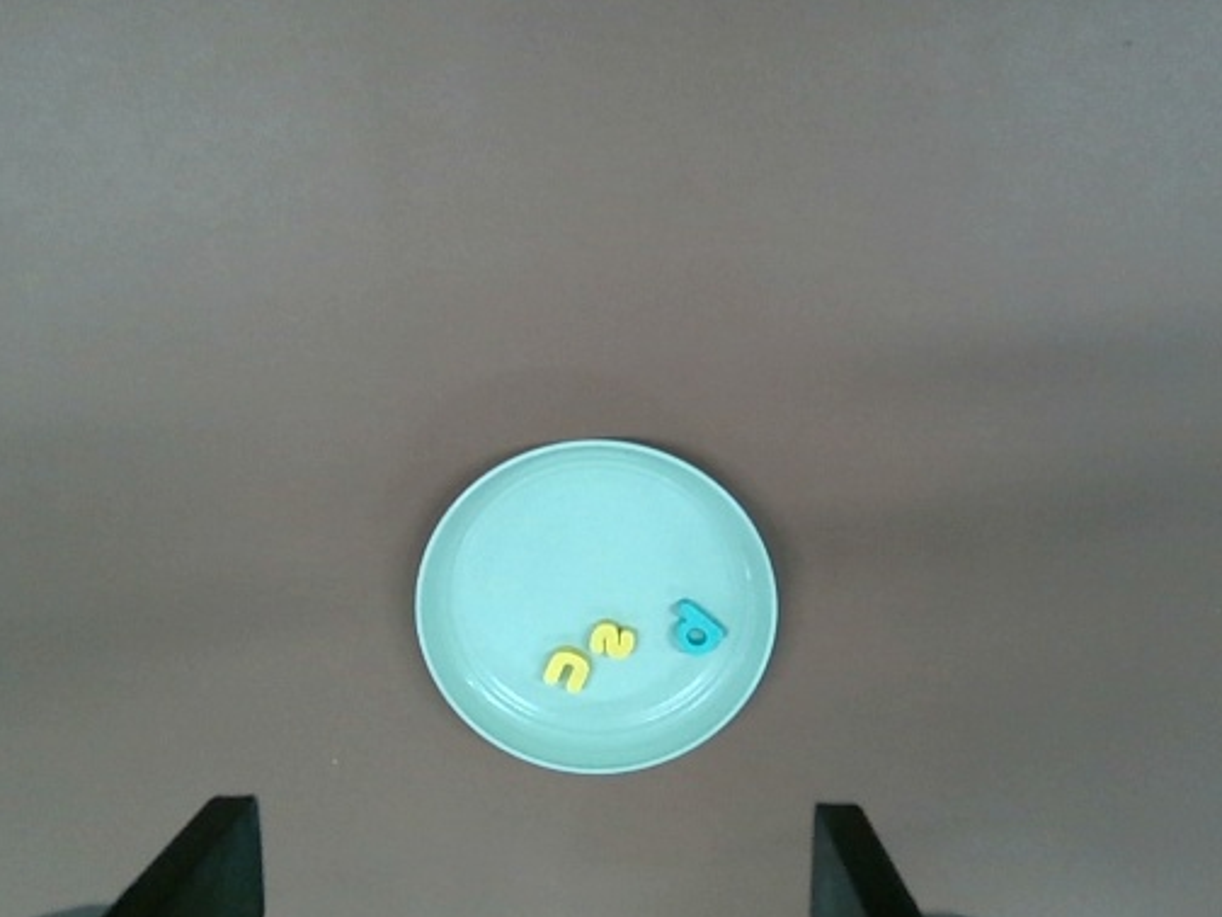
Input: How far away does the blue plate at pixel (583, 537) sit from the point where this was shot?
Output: 52cm
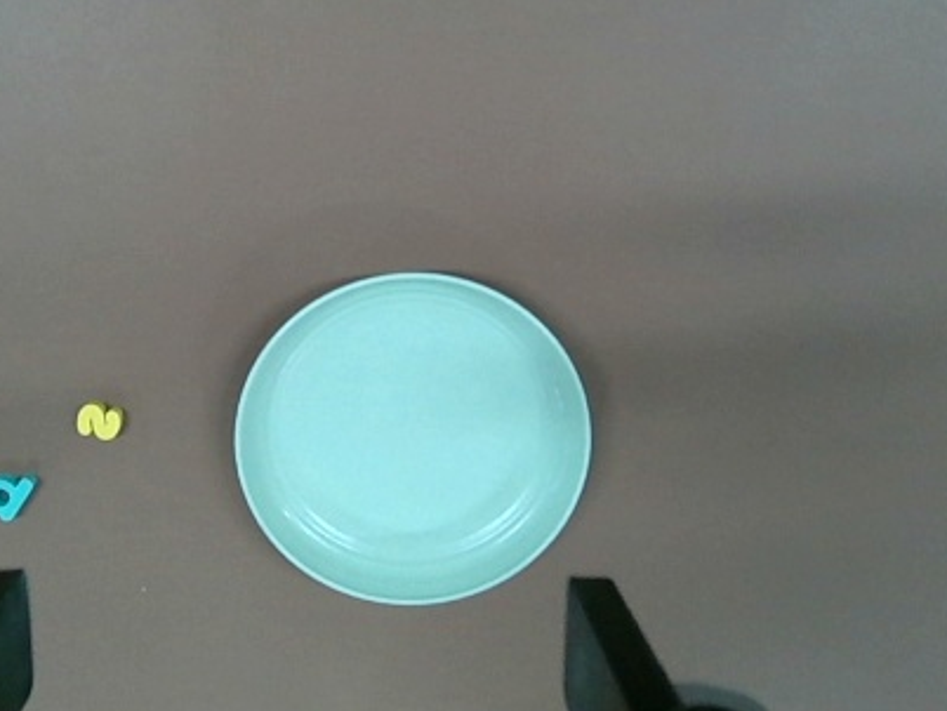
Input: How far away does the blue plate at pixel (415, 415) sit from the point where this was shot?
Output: 52cm
